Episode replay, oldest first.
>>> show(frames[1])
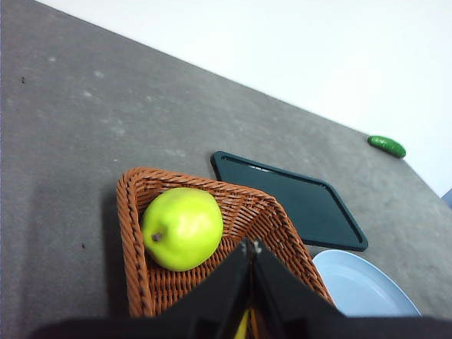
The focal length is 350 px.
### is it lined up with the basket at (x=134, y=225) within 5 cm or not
no

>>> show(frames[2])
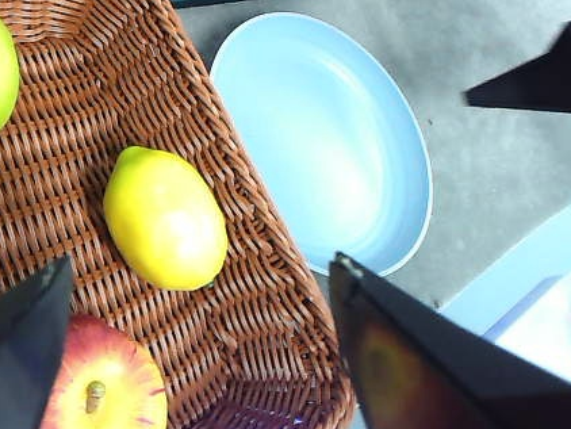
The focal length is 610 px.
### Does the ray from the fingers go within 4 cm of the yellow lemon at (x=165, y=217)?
no

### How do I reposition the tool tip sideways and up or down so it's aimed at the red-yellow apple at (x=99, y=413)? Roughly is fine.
4 cm left / 10 cm down

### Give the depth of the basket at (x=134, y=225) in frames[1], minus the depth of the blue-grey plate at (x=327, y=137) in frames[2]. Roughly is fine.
-19 cm

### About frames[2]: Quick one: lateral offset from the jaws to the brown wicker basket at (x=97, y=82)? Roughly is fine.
6 cm left

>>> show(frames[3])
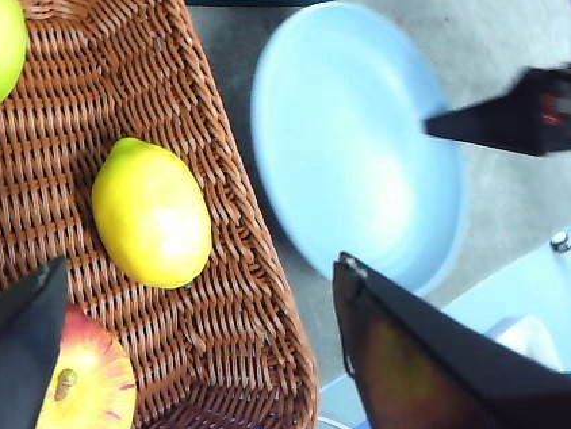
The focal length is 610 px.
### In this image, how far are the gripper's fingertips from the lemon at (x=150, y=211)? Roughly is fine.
~16 cm

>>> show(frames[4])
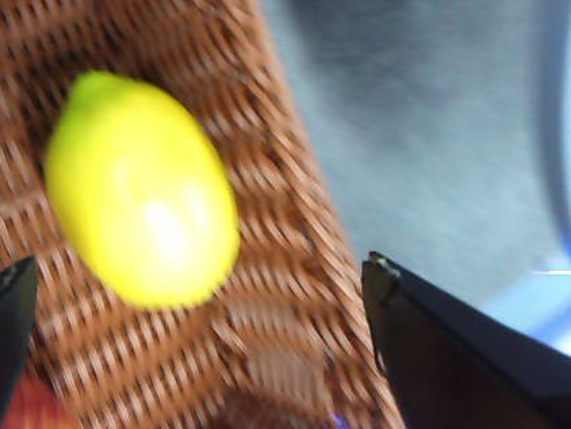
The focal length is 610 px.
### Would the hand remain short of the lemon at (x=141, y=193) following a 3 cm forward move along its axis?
yes

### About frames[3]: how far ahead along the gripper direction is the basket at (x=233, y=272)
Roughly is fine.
~17 cm

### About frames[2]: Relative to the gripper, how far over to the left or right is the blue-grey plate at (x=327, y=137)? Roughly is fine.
10 cm right

